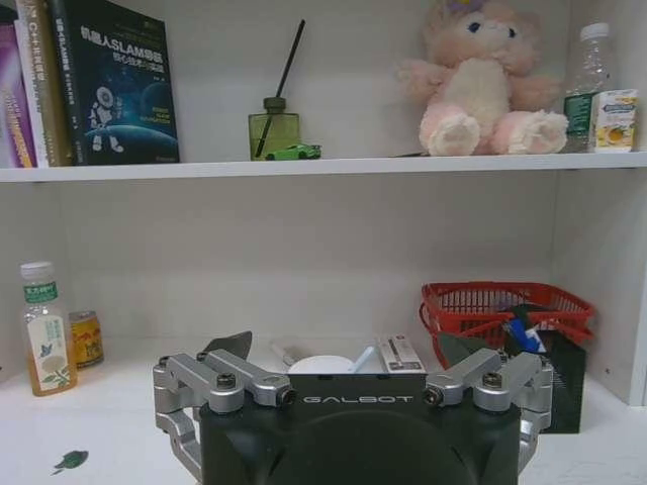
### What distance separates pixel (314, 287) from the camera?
About 31.1 inches.

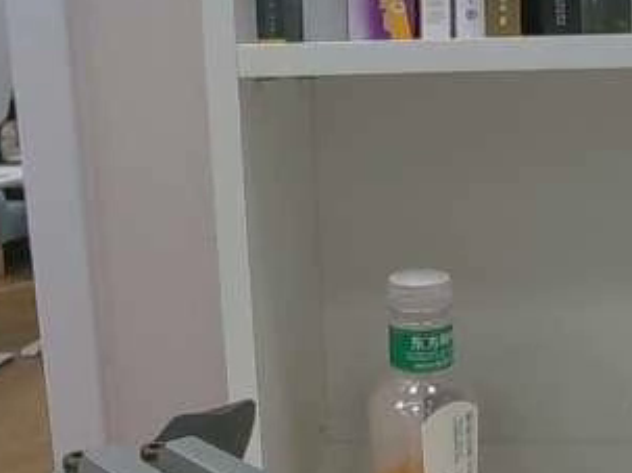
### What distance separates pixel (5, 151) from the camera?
About 188.8 inches.

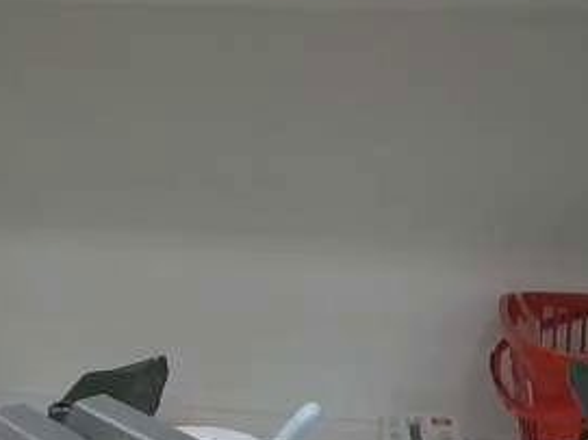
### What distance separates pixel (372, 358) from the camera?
About 27.0 inches.

